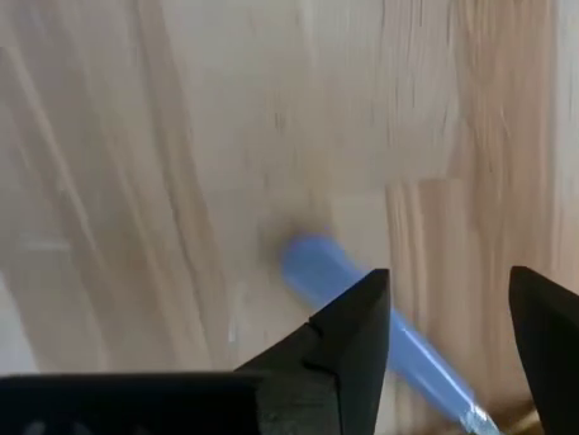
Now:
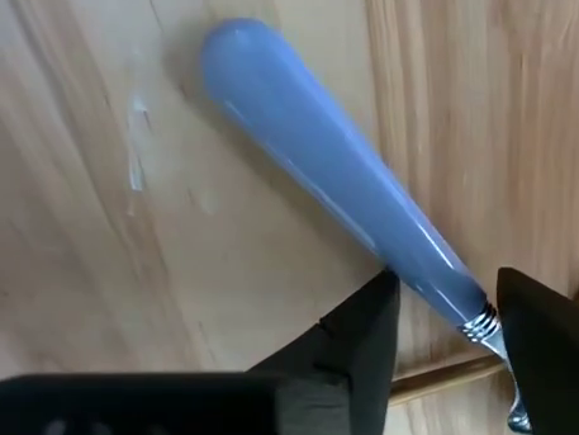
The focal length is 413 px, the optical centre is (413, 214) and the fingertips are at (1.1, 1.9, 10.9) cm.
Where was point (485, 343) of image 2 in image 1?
[478, 433]
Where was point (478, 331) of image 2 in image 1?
[472, 424]
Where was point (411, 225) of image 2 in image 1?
[414, 345]
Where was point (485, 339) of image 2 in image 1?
[478, 430]
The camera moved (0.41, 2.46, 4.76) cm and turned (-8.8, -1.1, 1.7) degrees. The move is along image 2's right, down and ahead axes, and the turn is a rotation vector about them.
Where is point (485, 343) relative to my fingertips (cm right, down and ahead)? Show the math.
In image 1: (478, 433)
Lens distortion: too large to triangulate
Depth by eye ≈ 11.2 cm
Right of the camera = (x − centre x) × depth ÷ focal length = (485 − 413) × 11.2 ÷ 413 = 2.0 cm
Down from the camera = (y − centre y) × depth ÷ focal length = (343 − 214) × 11.2 ÷ 413 = 3.5 cm
From the fingertips = (right, down, depth) − fingertips = (2.0, 3.5, 11.2) − (1.1, 1.9, 10.9) = (0.9, 1.6, 0.3) cm
Between the fingers? maybe
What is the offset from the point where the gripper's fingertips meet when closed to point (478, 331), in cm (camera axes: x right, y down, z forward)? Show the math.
In image 1: (472, 424)
Lens distortion: too large to triangulate
Depth by eye ≈ 10.9 cm
Right of the camera = (x − centre x) × depth ÷ focal length = (478 − 413) × 10.9 ÷ 413 = 1.7 cm
Down from the camera = (y − centre y) × depth ÷ focal length = (331 − 214) × 10.9 ÷ 413 = 3.1 cm
From the fingertips = (right, down, depth) − fingertips = (1.7, 3.1, 10.9) − (1.1, 1.9, 10.9) = (0.6, 1.2, 0.0) cm
Between the fingers? maybe
